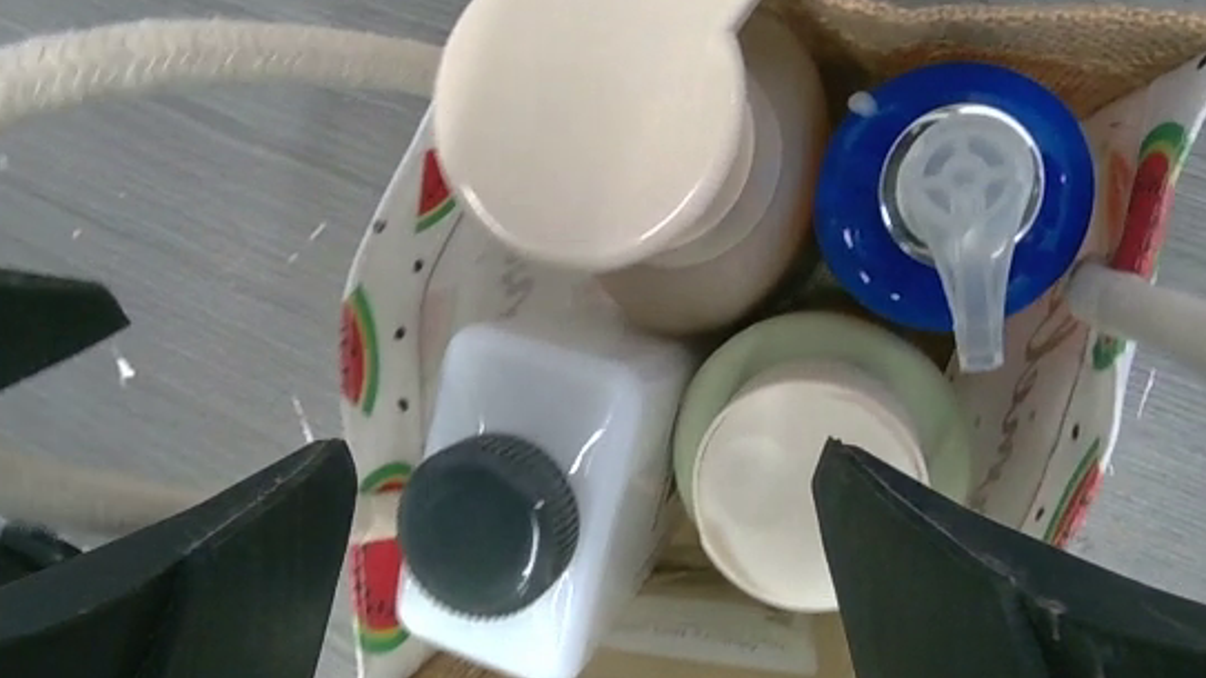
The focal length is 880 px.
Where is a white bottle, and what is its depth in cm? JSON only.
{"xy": [529, 505], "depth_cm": 17.1}
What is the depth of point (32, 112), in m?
0.12
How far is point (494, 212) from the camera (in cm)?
13.2
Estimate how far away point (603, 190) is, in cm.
12.7
